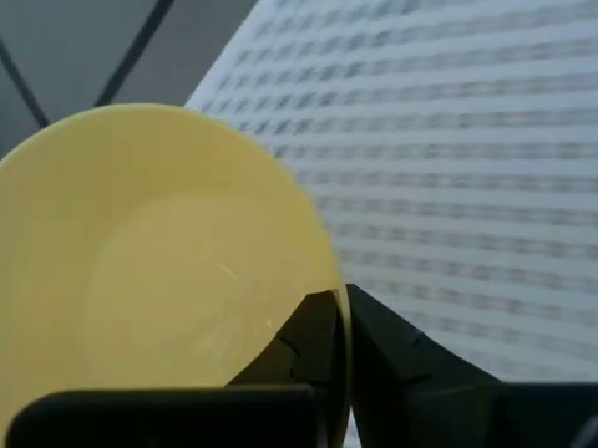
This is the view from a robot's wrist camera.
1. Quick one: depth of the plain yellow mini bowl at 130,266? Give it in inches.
I'd estimate 5.5 in.
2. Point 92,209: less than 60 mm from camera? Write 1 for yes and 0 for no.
0
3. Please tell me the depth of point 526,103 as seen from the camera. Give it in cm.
I'd say 13.6 cm.
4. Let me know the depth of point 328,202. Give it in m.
It's 0.172 m away.
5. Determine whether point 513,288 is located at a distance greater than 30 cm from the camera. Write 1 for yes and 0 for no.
0
